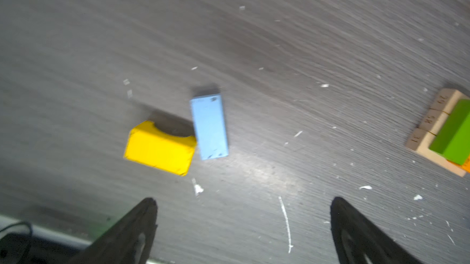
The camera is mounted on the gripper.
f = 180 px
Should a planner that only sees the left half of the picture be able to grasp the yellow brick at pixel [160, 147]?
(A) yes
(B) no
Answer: A
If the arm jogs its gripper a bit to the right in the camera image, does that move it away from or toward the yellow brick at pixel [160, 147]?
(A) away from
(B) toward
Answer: A
